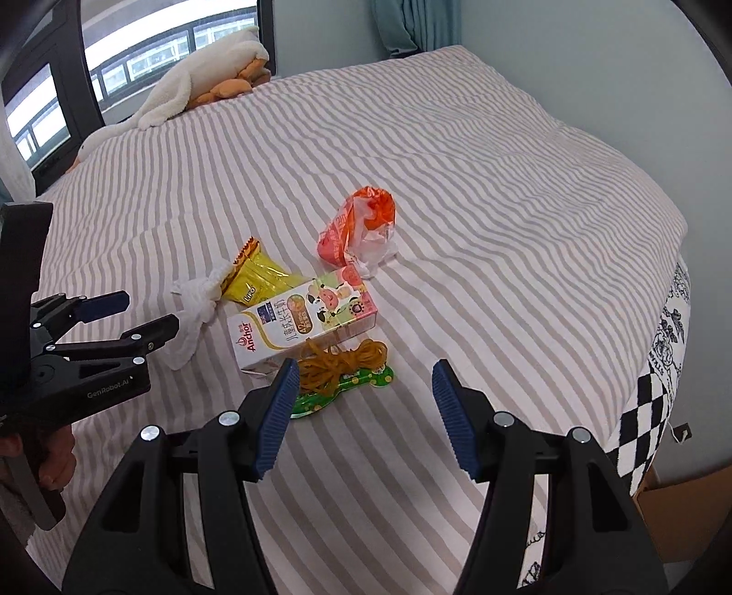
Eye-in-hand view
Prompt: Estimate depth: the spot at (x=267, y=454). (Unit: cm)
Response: 7.3 centimetres

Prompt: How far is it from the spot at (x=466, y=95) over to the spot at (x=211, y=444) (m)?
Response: 0.893 metres

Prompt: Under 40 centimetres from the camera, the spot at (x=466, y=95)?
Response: no

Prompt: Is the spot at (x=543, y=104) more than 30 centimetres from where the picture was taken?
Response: yes

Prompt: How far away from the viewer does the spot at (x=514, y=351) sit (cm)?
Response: 22.2 centimetres

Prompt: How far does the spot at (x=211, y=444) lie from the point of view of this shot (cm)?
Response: 6.3 centimetres

